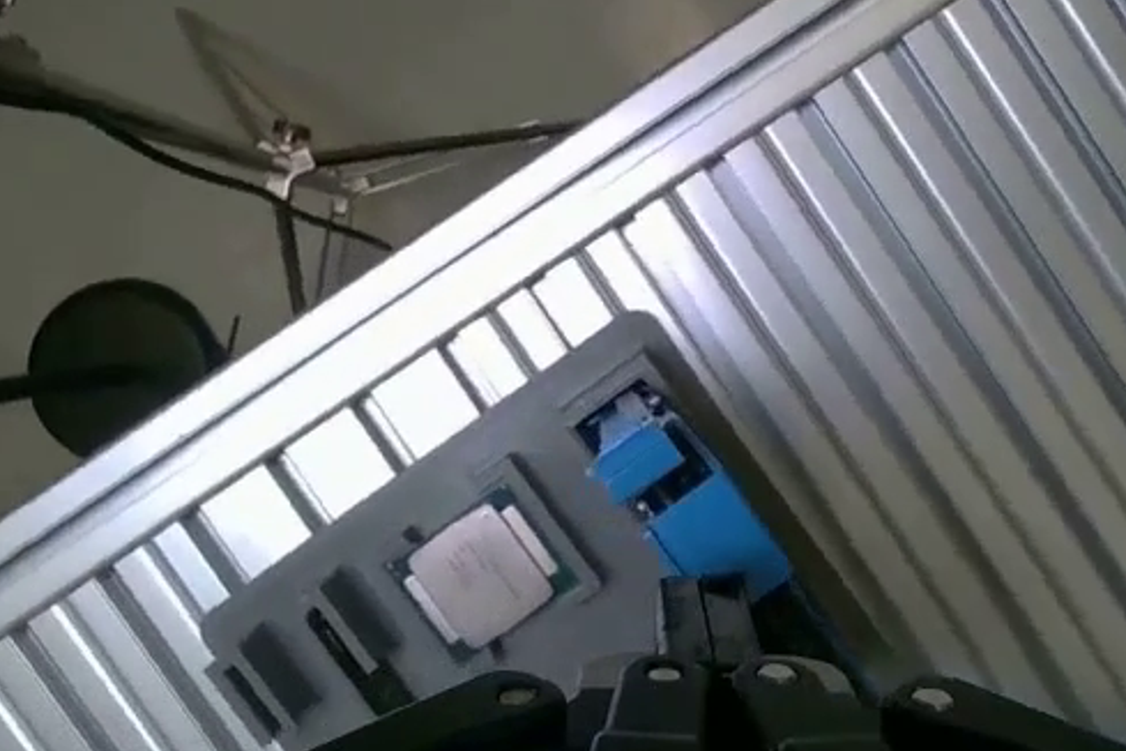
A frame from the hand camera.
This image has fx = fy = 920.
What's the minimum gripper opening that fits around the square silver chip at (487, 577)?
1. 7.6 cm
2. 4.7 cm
2
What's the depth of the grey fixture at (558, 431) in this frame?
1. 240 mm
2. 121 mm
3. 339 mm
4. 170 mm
3
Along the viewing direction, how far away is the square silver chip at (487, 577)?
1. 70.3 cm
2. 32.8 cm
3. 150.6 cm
2
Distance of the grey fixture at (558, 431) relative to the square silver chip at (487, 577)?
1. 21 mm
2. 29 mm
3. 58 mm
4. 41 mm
3
